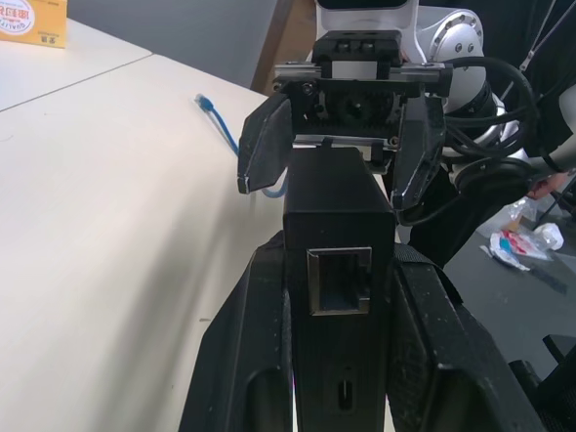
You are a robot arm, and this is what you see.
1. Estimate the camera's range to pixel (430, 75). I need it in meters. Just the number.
0.162
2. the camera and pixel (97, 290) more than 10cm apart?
Yep.
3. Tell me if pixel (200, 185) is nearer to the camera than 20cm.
Nope.
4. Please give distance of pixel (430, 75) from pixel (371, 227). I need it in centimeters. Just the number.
11.8
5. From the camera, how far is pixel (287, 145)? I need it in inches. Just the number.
6.3
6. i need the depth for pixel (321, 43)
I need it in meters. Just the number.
0.168
